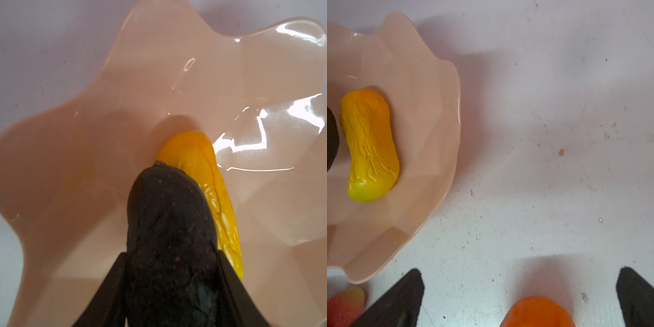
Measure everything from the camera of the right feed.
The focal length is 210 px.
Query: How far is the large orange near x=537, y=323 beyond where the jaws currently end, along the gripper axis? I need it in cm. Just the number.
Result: 2.7
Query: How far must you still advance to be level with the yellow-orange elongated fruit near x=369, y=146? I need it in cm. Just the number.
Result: 14.0
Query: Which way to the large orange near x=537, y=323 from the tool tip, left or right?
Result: right
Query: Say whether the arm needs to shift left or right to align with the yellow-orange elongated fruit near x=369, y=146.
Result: left
